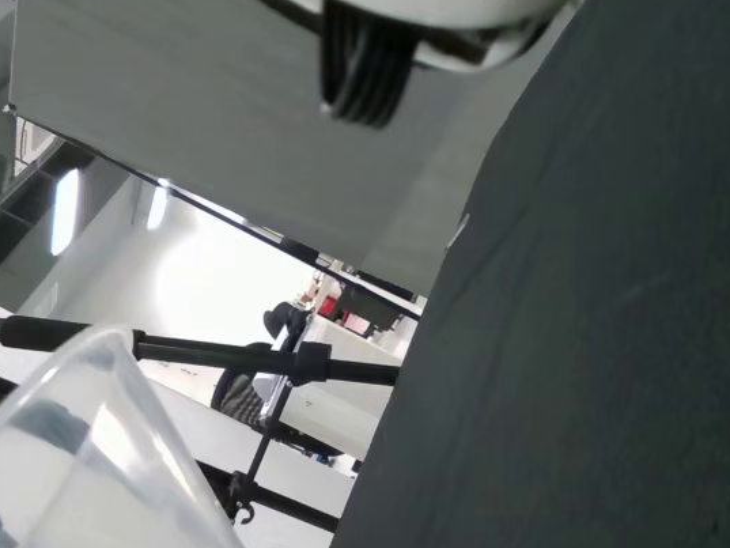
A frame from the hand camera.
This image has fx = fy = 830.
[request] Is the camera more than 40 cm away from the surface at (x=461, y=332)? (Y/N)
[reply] Y
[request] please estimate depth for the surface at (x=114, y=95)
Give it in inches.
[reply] 75.3 in
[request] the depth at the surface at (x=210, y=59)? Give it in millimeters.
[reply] 1754 mm
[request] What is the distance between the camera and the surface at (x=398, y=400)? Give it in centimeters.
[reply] 65.4 cm
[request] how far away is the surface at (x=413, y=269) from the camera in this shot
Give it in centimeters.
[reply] 218.9 cm
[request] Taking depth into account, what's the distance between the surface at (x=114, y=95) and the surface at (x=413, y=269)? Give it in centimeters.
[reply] 84.1 cm
